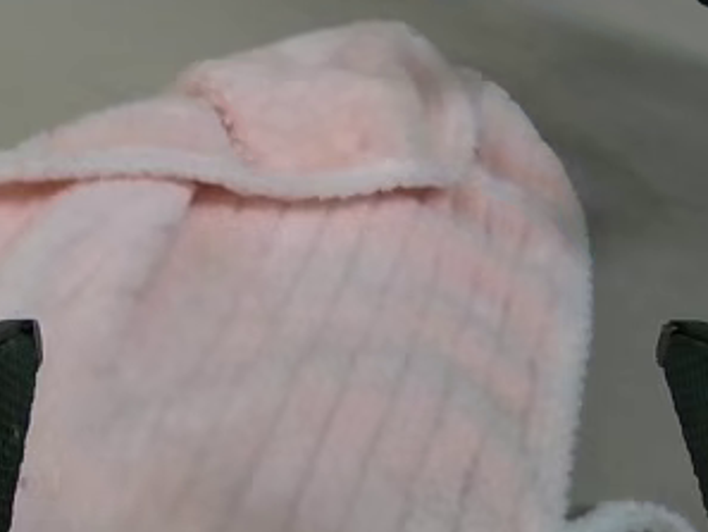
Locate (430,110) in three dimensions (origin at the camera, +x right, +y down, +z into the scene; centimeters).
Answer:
(2.5, -5.2, 32.1)

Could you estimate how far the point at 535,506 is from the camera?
210mm

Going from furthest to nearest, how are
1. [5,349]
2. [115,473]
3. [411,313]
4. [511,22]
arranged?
[511,22]
[411,313]
[115,473]
[5,349]

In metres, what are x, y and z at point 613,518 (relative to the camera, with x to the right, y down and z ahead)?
(0.059, 0.058, 0.220)

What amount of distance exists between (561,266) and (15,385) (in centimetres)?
22.0

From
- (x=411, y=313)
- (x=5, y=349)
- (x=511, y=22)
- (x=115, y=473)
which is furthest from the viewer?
(x=511, y=22)

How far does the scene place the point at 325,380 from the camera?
0.220m

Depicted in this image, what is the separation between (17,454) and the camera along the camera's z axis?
9.5 centimetres

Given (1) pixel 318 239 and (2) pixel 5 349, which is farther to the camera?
(1) pixel 318 239

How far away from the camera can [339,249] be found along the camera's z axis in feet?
0.861

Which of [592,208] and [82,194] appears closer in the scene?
[82,194]

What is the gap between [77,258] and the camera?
22.5 centimetres

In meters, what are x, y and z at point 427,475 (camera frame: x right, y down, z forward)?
(0.016, 0.046, 0.205)

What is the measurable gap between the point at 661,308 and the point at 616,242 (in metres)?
0.033

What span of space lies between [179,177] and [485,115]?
0.123 metres

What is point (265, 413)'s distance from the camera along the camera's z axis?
207 millimetres

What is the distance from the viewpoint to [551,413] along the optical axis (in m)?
0.239

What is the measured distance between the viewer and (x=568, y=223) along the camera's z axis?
0.311 m

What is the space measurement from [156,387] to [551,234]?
0.149 meters

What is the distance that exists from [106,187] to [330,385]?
0.082 metres

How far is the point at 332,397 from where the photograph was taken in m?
0.217

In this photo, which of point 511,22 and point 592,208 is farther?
point 511,22

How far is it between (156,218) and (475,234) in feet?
0.325
